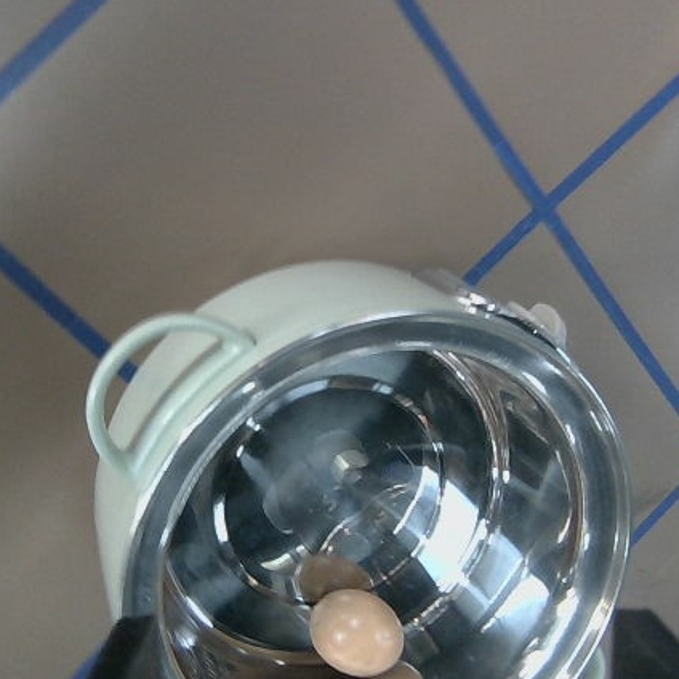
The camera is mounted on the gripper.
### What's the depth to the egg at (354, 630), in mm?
About 371 mm.

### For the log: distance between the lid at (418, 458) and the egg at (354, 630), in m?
About 0.104 m.

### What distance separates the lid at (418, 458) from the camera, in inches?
About 16.8 in.

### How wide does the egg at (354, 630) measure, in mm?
About 47 mm.

